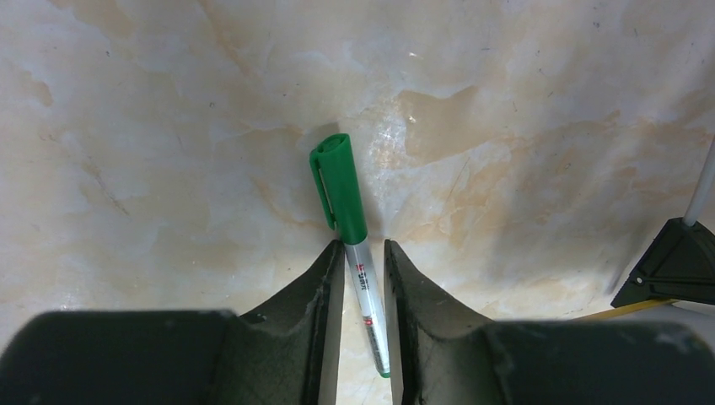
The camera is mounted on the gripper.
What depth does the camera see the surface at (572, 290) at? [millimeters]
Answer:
213 millimeters
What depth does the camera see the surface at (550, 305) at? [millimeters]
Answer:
215 millimeters
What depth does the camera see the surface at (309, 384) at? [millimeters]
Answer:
80 millimeters
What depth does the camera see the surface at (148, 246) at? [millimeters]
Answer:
131 millimeters
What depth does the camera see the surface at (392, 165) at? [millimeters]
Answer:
138 millimeters
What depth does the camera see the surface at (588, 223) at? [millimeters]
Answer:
184 millimeters
